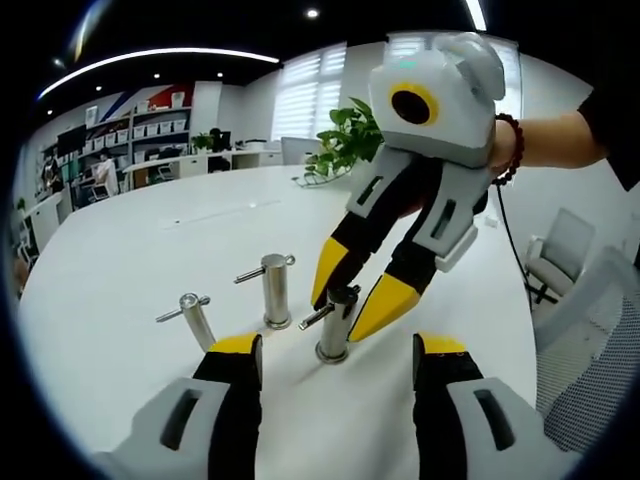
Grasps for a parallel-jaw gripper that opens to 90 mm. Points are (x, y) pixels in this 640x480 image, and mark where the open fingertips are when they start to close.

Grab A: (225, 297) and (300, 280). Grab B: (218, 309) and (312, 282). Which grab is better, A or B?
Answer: A

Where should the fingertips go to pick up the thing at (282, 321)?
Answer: [[260, 281], [299, 291]]

